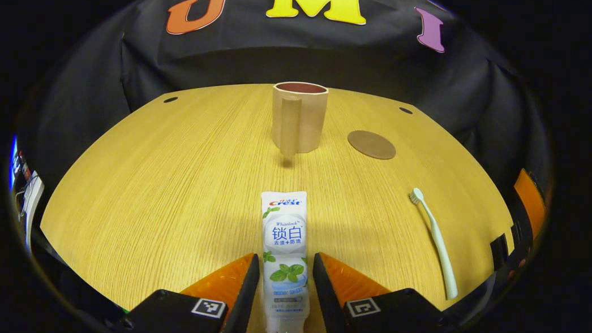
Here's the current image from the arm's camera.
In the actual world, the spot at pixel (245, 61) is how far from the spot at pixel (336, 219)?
26.7 inches.
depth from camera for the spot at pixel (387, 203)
8.2 inches.
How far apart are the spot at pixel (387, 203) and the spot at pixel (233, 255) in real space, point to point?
7.6 inches.
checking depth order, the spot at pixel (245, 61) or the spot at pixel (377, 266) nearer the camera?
The spot at pixel (377, 266).
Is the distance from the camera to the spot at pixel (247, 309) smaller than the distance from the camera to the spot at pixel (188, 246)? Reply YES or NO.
YES.
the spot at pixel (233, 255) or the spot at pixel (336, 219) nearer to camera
The spot at pixel (233, 255).
